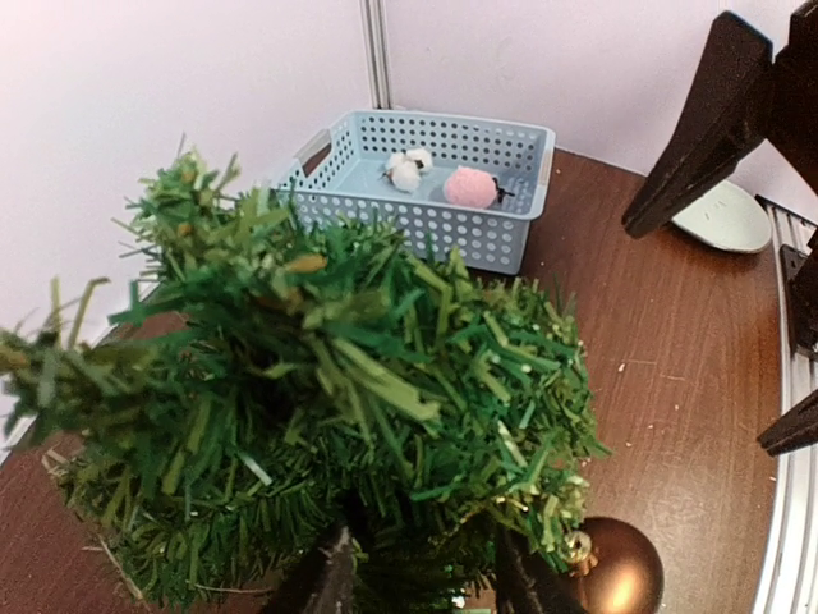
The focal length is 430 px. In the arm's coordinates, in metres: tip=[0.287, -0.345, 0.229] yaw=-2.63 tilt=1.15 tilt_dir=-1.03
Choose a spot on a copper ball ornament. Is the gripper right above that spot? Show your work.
Copper ball ornament: at (615, 576)
Going straight down, the gripper lands at: (443, 603)
Gap right in the image ≈ 0.055 m
Gap up in the image ≈ -0.010 m (as if seen from straight overhead; perspective puts the point's pixel above the landing spot)
Image right, in the arm's axes = (cos(yaw), sin(yaw)) = (cos(-2.63), sin(-2.63)) = (-0.872, -0.490)
Image up, in the arm's axes = (-sin(yaw), cos(yaw)) = (0.490, -0.872)
Move = gap right × image right + gap up × image up = 0.055 × (-0.872, -0.490) + (-0.010) × (0.490, -0.872) = (-0.053, -0.018) m
Goal = tip + move = (0.287, -0.345) + (-0.053, -0.018) = (0.234, -0.363) m
Distance to move = √((-0.053)² + (-0.018)²) = 0.056 m
Lined up (within 0.02 m)? 0.056 ≥ 0.02, so no
